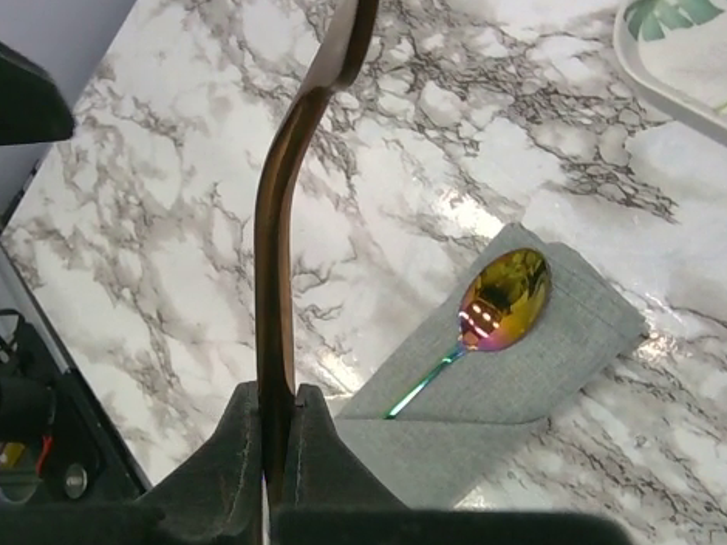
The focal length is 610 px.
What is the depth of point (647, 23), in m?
0.341
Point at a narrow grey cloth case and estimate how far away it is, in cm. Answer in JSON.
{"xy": [478, 412], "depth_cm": 33.2}
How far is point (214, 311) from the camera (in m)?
0.489
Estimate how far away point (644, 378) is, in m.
0.316
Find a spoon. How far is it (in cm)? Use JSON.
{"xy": [501, 304], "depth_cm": 32.8}
